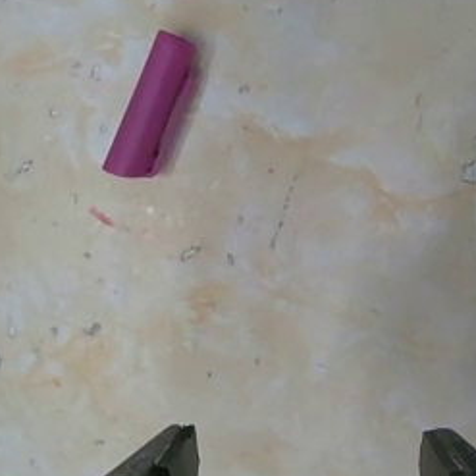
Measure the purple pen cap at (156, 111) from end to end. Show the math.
Physical span ≈ 4.0 cm
Opposite edges: (129, 177), (186, 40)
Span in the image = √((186 − 129)² + (177 − 40)²) = 148 px
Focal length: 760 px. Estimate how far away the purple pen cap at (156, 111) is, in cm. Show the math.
Distance = focal length × physical span / span in the image = 760 × 4.0 / 148 = 20.5 cm
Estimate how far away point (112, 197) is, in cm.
22.5
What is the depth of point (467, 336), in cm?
20.3
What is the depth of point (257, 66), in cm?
20.4
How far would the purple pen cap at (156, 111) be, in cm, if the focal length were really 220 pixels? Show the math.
Distance = focal length × physical span / span in the image = 220 × 4.0 / 148 = 5.9 cm
